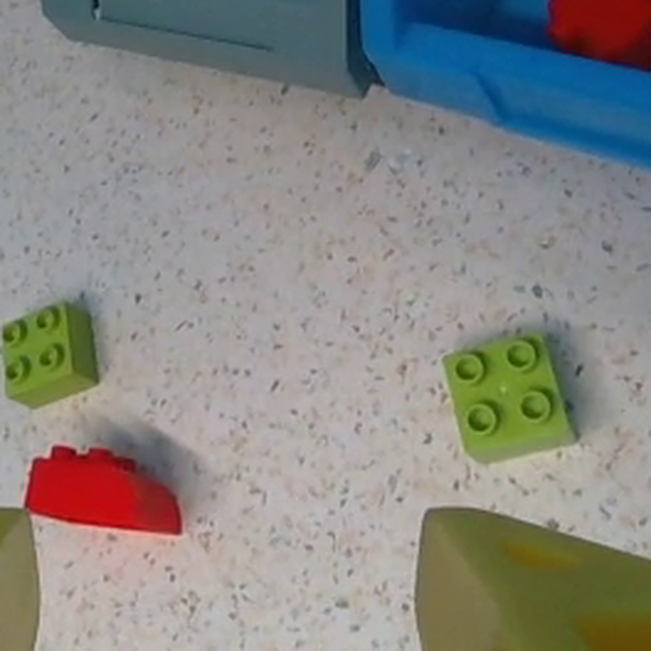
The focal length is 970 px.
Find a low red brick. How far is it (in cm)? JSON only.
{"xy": [102, 491], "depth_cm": 32.7}
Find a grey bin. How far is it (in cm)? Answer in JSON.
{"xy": [186, 16], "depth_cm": 37.4}
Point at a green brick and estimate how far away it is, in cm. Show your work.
Location: (53, 353)
Opposite edges: (2, 370), (94, 339)
Size in pixels = sqrt((94 - 2)^2 + (370 - 339)^2) = 97 px
Physical size: about 3.8 cm
Distance from the camera = focal length * physical size / size in pixels = 970 * 3.8 / 97 = 38.0 cm
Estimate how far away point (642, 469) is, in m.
0.28
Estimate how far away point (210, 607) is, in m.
0.33
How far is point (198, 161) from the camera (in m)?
0.41
